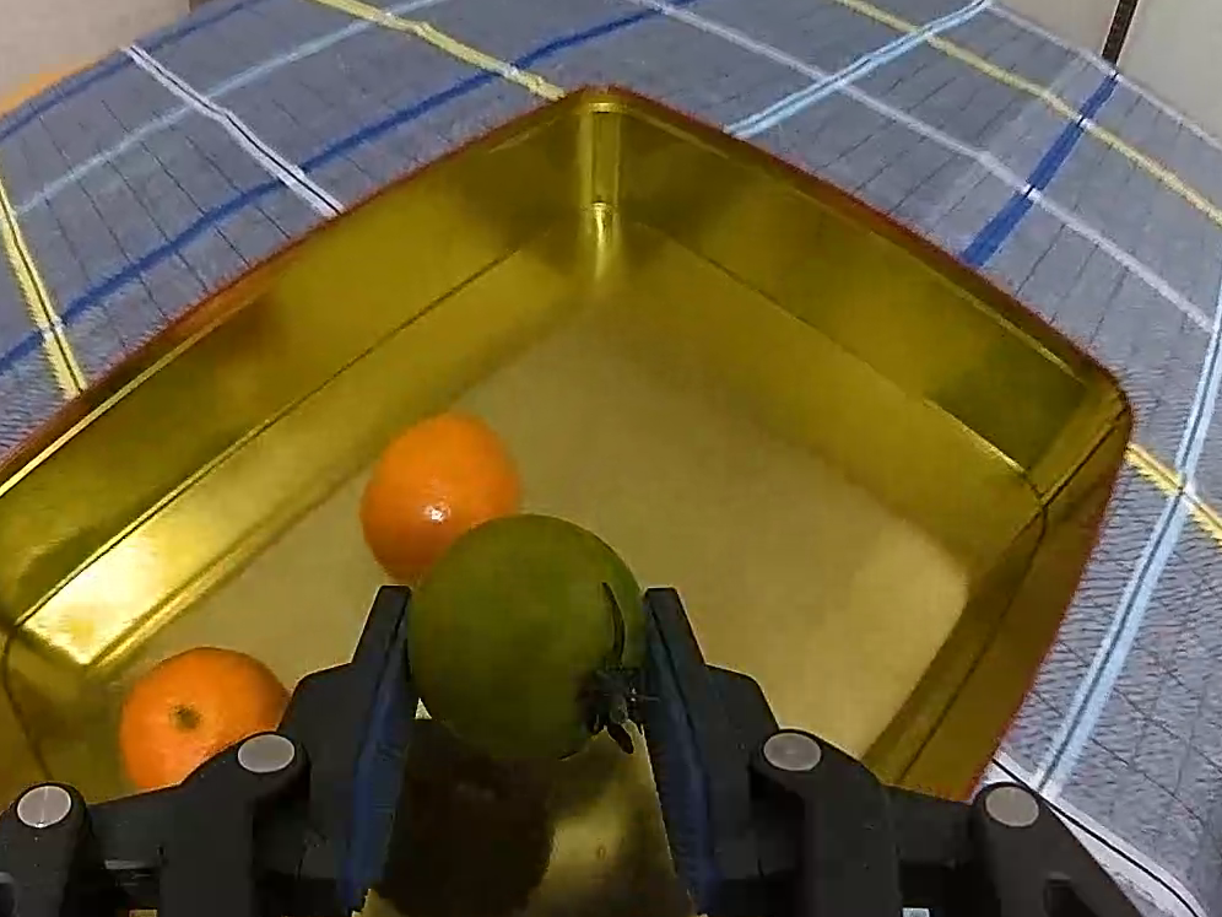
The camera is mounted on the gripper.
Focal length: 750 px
How much distance separates the camera from the green fruit at x=526, y=626? In inches, please. Roughly is fine. Say it as you would aloud. -> Four inches.
2 inches: is the green fruit at x=526, y=626 wider than that? Return a boolean. -> False
